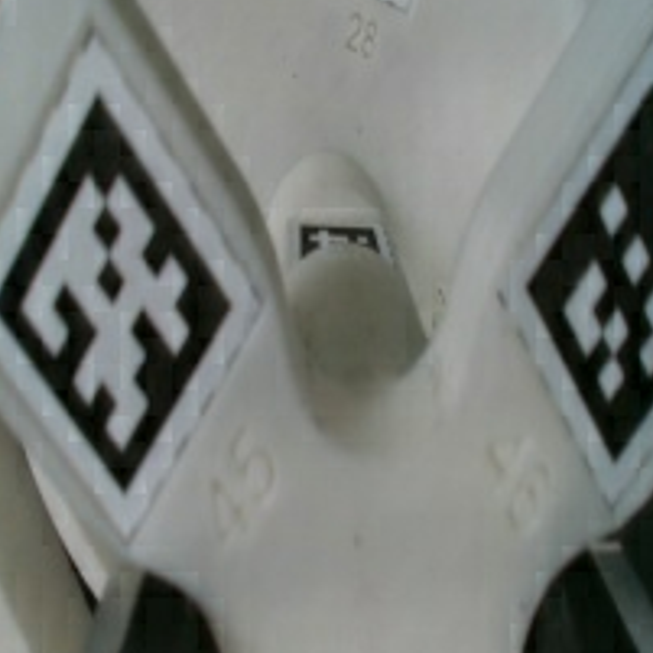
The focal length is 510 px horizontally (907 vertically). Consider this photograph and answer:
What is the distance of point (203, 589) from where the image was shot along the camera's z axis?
5.8cm

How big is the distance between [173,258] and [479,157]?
0.355ft

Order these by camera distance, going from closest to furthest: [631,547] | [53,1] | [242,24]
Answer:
[53,1] → [242,24] → [631,547]

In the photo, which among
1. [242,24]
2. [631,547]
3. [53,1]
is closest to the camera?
[53,1]

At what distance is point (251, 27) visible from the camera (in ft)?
0.420

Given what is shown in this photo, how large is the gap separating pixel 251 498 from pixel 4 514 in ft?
0.488

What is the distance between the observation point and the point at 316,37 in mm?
130

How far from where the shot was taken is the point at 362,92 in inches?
5.26

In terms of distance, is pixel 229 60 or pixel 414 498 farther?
pixel 229 60

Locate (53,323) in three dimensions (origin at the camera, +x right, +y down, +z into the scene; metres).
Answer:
(-0.026, 0.000, 0.050)

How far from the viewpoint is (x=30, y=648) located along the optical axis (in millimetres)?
168

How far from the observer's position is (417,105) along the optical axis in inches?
5.32

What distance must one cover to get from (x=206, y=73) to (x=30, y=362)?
0.088m

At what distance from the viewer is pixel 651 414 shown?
56mm

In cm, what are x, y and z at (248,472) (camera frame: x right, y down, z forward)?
(-0.8, 0.9, 5.6)

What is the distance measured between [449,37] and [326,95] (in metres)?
0.033

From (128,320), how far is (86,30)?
15 millimetres

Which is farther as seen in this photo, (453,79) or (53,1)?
(453,79)

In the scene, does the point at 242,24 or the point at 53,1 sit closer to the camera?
the point at 53,1

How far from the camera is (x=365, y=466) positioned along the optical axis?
0.184 ft

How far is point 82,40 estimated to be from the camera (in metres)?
0.045

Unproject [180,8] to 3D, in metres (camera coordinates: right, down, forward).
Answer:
(-0.036, -0.044, 0.126)

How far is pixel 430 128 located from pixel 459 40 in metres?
0.014
